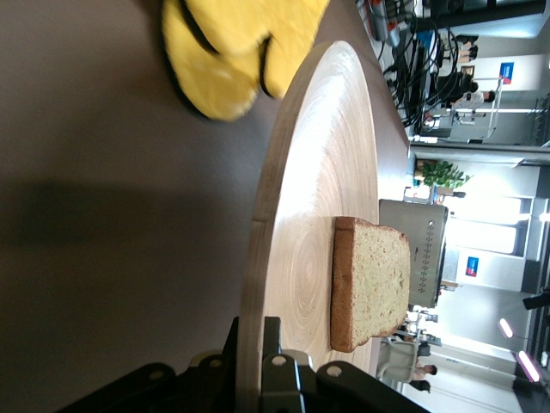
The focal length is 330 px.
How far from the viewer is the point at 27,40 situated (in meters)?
0.136

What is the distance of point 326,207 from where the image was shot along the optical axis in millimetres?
261

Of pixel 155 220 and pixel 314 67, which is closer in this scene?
pixel 314 67

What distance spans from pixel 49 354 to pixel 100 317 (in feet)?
0.092

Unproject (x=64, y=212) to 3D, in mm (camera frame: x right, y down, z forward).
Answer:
(-102, 1, 159)

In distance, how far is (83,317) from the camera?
0.174m

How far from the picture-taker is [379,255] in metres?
0.313

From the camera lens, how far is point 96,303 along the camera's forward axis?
0.180 metres

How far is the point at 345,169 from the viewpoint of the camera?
0.285 m

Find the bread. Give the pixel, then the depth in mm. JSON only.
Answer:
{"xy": [369, 285], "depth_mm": 298}

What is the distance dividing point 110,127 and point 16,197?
0.056 meters

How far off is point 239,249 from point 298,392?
216mm

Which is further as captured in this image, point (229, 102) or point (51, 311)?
point (229, 102)

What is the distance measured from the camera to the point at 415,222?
765 mm

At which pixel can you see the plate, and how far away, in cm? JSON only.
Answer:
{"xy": [317, 172], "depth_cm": 23.9}

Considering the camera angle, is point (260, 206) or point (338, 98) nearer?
point (260, 206)

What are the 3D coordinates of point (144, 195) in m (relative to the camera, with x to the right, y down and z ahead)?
(-0.080, -0.009, 0.200)

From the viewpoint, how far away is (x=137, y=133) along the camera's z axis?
0.624 feet

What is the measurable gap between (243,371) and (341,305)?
0.188 metres
